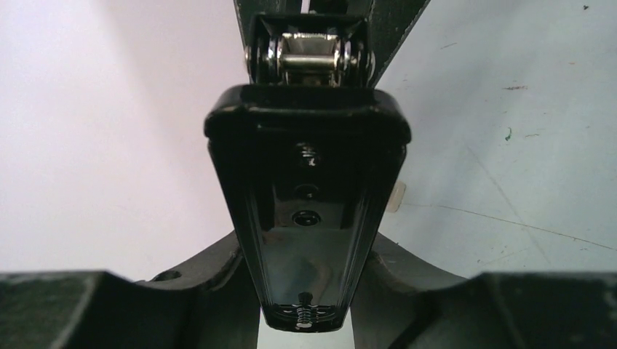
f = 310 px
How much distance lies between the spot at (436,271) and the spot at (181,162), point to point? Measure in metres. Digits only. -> 0.589
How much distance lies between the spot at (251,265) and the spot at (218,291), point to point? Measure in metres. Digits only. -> 0.025
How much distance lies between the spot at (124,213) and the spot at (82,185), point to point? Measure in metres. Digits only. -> 0.082
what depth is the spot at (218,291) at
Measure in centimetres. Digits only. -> 6.4
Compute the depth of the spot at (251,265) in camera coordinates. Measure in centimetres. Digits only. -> 8.8
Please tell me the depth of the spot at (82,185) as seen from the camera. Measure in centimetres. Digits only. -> 54.5
